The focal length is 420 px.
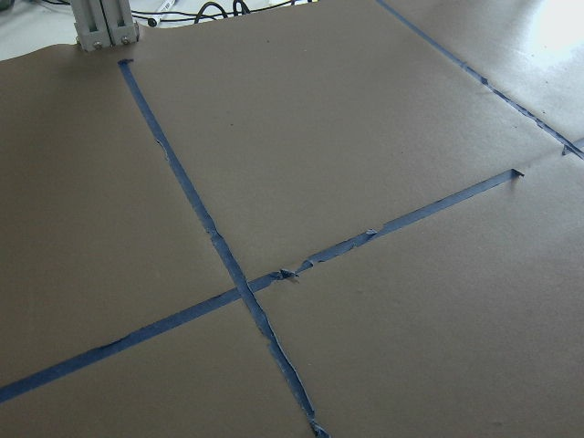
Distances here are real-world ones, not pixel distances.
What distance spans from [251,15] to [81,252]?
412mm

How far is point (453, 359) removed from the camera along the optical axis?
0.301 metres

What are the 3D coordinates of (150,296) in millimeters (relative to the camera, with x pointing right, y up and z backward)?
(-106, -56, -316)

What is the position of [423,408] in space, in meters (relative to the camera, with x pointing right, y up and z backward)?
(0.086, -0.123, -0.279)

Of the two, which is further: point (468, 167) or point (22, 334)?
point (468, 167)

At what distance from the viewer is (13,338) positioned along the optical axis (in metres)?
0.291

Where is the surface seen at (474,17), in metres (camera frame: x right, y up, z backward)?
(0.266, 0.298, -0.620)

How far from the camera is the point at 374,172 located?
1.348ft

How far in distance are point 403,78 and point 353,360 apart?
0.356 meters

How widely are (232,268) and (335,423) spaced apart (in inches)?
5.37

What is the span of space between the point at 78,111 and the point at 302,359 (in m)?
0.342

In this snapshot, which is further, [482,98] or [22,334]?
[482,98]

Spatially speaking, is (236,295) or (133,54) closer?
(236,295)

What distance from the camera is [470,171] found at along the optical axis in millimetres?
419

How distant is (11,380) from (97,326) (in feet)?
0.194

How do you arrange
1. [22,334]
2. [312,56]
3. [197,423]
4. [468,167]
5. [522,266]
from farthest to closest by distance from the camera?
[312,56] > [468,167] > [522,266] > [22,334] > [197,423]

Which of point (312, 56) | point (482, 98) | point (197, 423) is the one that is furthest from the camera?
point (312, 56)

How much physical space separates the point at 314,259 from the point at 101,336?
16.6 centimetres

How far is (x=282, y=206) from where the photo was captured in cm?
37.7

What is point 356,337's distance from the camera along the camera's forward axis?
30.6 cm

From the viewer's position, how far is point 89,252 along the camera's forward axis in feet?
1.105

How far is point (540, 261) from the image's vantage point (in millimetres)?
357

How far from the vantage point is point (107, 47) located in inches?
20.27
